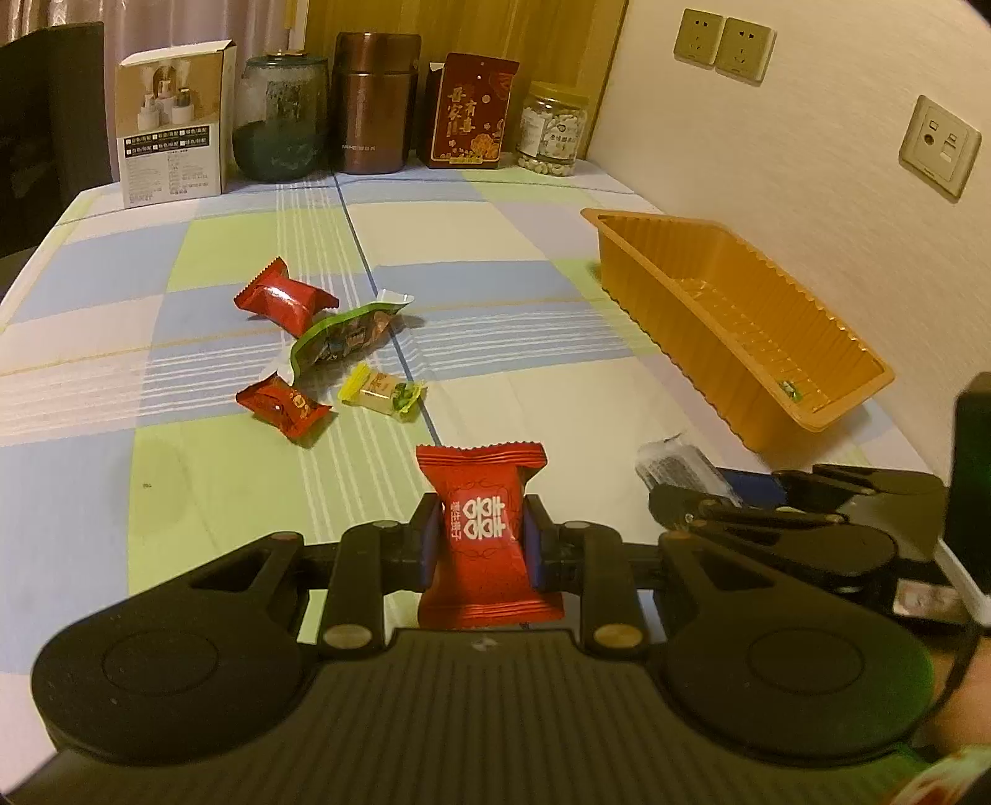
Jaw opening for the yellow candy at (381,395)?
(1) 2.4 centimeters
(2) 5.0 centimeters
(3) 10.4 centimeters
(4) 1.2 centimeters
(1) 2.4 centimeters
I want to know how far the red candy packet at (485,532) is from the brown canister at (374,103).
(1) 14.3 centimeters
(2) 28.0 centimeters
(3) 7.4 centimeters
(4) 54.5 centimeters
(4) 54.5 centimeters
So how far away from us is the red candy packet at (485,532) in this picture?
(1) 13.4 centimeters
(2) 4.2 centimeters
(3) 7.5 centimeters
(1) 13.4 centimeters
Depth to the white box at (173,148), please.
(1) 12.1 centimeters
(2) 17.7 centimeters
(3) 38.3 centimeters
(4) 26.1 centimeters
(3) 38.3 centimeters
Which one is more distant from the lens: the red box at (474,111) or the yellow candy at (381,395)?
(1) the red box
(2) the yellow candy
(1) the red box
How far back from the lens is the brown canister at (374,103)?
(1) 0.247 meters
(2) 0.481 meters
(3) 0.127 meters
(2) 0.481 meters
